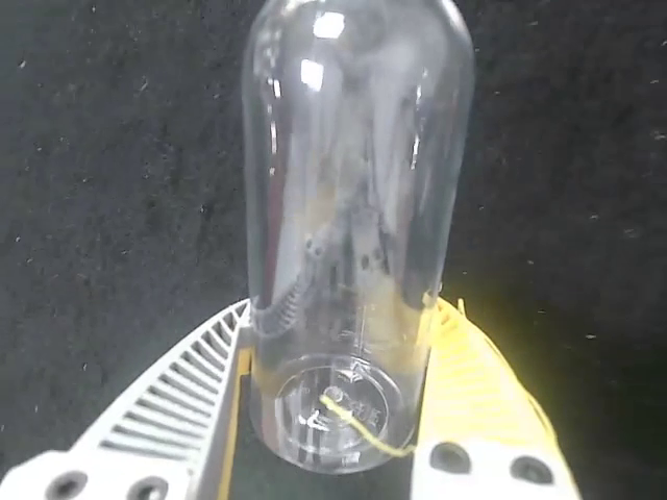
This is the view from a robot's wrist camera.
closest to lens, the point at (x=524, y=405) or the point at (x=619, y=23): The point at (x=524, y=405).
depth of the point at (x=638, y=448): 5.5 inches.
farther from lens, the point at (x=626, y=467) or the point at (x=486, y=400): The point at (x=626, y=467).
